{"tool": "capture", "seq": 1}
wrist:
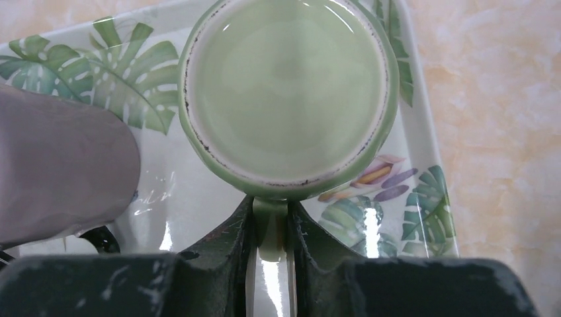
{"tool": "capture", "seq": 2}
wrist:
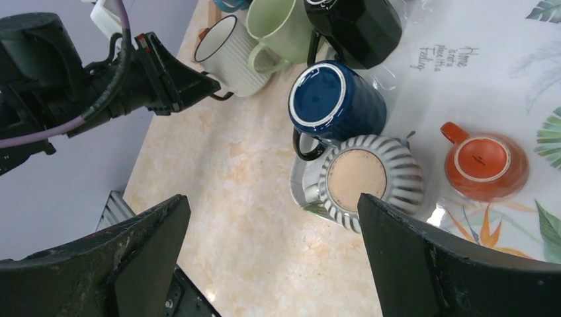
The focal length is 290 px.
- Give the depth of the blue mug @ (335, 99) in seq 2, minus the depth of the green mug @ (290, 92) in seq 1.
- 19.4cm
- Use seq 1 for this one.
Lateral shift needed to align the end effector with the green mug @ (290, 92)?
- 0.7cm to the right
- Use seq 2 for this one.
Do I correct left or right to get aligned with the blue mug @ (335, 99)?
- right
